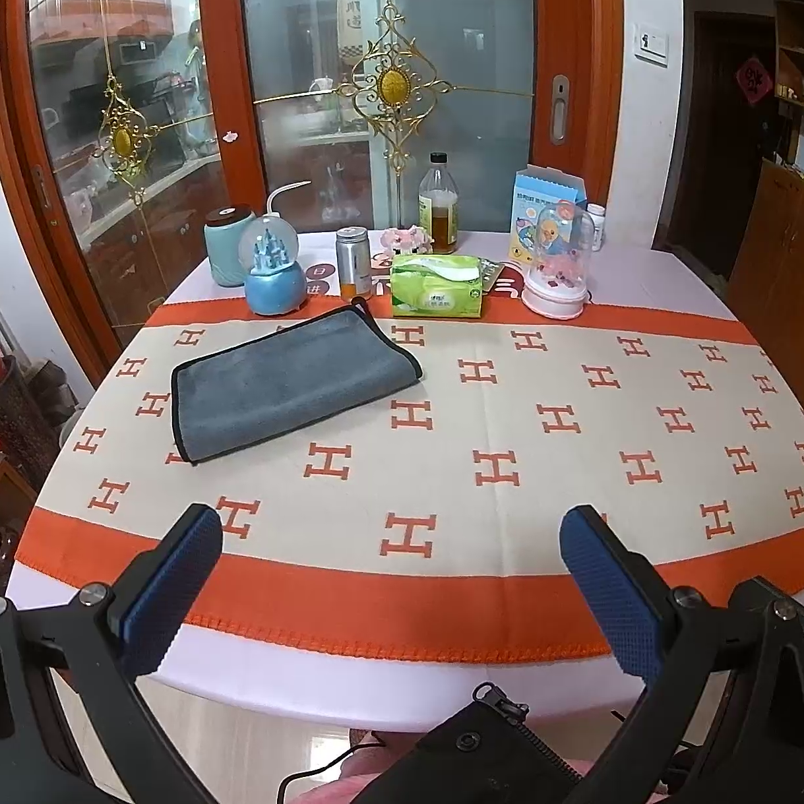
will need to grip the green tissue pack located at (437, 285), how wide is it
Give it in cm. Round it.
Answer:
13 centimetres
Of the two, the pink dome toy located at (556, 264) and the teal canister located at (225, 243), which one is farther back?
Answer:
The teal canister
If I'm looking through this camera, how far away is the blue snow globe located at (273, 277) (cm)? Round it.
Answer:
58 centimetres
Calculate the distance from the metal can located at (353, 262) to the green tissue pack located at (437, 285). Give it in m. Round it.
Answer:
0.14 metres
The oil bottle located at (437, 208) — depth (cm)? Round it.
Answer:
69 centimetres
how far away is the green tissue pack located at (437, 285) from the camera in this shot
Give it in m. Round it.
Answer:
0.56 metres
